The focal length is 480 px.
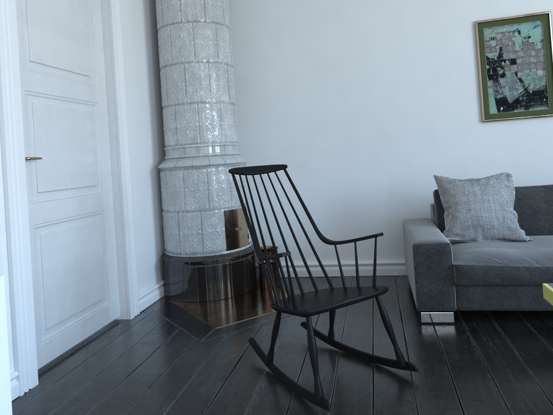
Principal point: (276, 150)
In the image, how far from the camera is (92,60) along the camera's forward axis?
3.18m

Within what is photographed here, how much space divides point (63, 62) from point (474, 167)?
10.2ft

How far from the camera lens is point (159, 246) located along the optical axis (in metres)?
3.83

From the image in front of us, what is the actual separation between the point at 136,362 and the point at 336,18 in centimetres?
300

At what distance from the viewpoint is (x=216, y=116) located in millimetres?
3709

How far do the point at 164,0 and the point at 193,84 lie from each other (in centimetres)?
71

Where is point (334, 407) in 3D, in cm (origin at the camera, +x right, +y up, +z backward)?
(24, -106, -196)

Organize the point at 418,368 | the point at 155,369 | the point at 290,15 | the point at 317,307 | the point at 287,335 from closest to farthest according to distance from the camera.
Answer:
the point at 317,307, the point at 418,368, the point at 155,369, the point at 287,335, the point at 290,15

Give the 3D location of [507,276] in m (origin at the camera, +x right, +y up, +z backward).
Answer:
(1.30, -0.71, -2.68)

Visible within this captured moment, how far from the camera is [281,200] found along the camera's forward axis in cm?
416

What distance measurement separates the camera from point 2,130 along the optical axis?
2269 mm

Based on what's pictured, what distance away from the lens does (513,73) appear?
12.4 ft

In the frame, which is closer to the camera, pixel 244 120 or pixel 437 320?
pixel 437 320

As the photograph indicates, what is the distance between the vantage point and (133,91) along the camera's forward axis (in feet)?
11.8

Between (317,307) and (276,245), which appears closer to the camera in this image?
(317,307)

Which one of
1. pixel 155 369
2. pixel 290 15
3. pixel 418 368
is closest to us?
pixel 418 368

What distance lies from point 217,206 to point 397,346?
70.9 inches

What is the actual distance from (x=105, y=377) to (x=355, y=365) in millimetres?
1252

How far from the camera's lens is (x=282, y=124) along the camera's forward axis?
13.6ft

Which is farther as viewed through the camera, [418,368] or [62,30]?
[62,30]

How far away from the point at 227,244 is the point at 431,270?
5.08 ft

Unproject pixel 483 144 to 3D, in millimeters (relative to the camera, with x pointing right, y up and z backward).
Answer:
(1662, 54, -3826)

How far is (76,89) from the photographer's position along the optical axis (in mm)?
2975
